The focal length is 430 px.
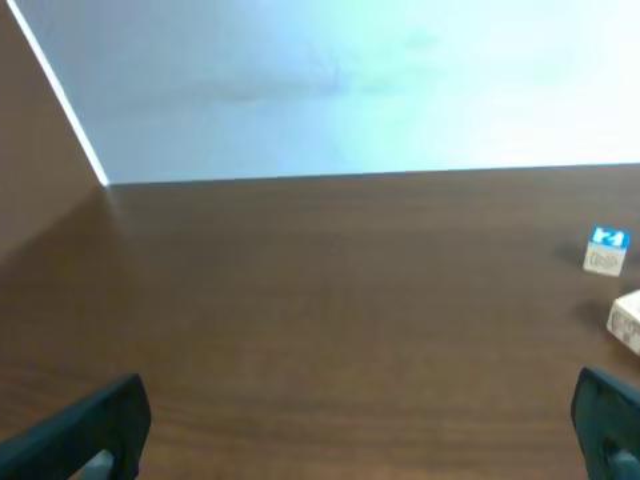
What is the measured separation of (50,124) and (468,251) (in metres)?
0.608

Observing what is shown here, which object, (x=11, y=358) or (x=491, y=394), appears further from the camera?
(x=11, y=358)

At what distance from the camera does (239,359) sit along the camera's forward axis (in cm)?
36.2

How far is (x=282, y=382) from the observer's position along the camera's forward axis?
0.334 metres

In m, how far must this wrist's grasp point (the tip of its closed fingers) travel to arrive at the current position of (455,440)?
0.213

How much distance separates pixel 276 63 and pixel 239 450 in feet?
1.515

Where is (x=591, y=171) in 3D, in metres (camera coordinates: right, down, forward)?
(0.352, -0.089, 0.526)

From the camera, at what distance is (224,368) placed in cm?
35.7

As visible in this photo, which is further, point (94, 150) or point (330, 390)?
point (94, 150)

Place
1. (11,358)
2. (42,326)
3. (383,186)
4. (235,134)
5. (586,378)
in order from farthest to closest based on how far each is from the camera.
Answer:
(235,134) > (383,186) > (42,326) > (11,358) > (586,378)

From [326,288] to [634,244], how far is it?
306 millimetres

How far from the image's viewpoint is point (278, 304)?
41.3 cm

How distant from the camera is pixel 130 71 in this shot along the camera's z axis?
62.6 centimetres

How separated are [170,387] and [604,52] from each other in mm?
569

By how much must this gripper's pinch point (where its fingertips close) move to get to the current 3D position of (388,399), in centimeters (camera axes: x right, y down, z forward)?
(4.0, 7.9, 20.9)

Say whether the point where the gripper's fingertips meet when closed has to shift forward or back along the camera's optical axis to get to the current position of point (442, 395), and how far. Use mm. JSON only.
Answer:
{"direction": "forward", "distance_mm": 203}

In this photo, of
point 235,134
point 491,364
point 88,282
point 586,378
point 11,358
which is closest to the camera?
point 586,378

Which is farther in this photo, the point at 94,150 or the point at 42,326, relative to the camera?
the point at 94,150

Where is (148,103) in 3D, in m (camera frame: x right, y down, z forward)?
(-0.243, -0.196, 0.647)

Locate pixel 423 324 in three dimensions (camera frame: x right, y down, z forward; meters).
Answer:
(0.088, 0.071, 0.358)

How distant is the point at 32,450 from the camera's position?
0.222 feet

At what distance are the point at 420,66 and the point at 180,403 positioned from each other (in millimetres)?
453

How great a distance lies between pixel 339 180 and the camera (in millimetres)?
619

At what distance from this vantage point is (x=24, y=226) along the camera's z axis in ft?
1.999

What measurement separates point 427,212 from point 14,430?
1.404 feet

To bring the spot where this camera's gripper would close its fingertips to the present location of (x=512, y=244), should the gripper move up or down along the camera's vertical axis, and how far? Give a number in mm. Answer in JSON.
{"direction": "up", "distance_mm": 29}

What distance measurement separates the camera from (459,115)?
0.550 metres
